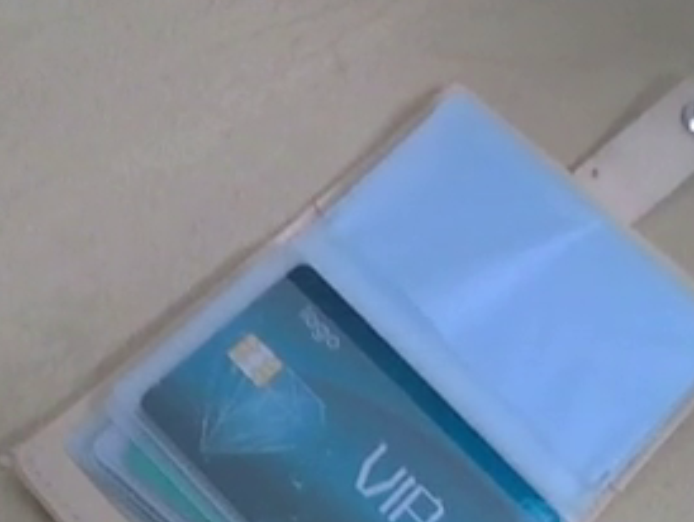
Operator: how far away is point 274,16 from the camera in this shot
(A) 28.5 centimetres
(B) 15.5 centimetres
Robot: A
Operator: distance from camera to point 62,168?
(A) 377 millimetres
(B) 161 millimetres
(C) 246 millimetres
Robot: C
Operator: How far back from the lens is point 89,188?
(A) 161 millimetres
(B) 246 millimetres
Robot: B
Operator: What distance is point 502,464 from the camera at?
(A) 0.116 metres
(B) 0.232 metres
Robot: B
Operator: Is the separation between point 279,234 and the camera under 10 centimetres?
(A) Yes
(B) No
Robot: B
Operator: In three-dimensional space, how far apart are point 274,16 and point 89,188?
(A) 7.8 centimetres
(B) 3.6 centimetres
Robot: A
